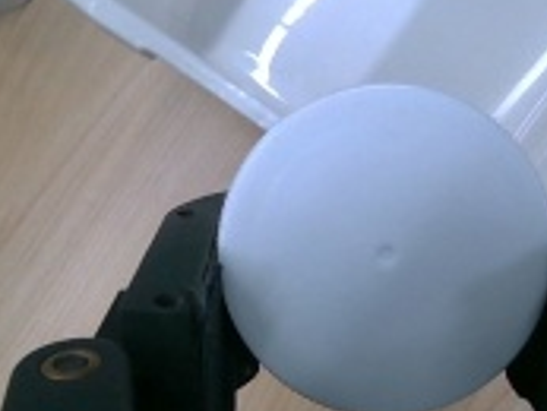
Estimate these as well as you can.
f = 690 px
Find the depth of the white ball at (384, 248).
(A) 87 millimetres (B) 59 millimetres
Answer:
(A)
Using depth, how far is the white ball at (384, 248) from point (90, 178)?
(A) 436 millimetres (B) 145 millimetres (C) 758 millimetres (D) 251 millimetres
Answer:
(D)
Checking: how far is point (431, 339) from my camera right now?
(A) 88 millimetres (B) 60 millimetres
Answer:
(A)
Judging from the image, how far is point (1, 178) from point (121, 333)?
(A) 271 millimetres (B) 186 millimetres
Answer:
(A)
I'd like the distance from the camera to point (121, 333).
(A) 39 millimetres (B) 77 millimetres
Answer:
(B)
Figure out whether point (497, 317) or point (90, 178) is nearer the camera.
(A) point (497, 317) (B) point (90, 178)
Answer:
(A)
